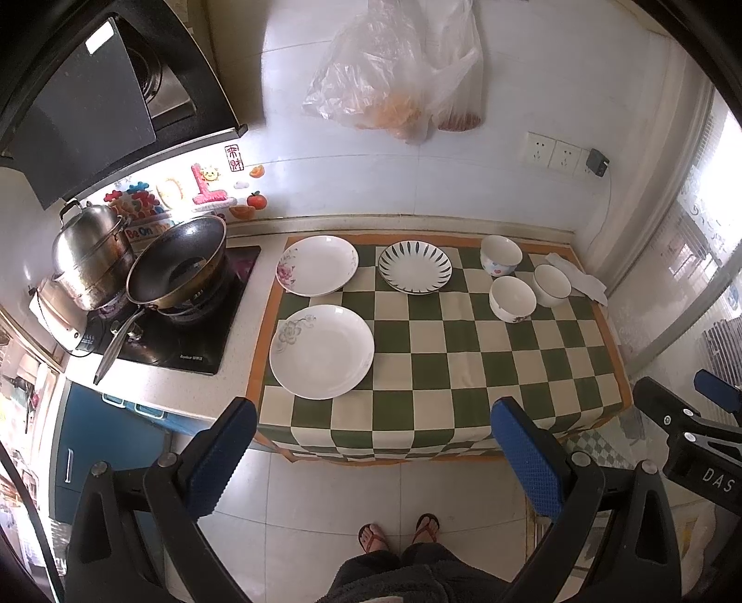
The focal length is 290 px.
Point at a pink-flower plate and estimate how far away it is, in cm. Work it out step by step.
Pixel: (316, 265)
Endpoints: (276, 277), (357, 254)
Apparent size = √((357 − 276)² + (277 − 254)²) = 84 px
Actual size ≈ 20.7 cm
Distance = focal length × actual size / apparent size = 290 × 20.7 / 84 = 71.5 cm
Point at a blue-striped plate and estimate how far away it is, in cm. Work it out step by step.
Pixel: (414, 267)
Endpoints: (378, 267), (452, 267)
Apparent size = 452 − 378 = 74 px
Actual size ≈ 18.0 cm
Distance = focal length × actual size / apparent size = 290 × 18.0 / 74 = 70.5 cm
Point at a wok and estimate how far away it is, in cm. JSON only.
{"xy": [177, 269], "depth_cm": 64.8}
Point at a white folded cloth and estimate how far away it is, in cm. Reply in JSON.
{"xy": [580, 276], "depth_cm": 66.3}
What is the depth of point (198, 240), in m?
0.656
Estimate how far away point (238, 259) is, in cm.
73.2
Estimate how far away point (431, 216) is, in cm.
75.2
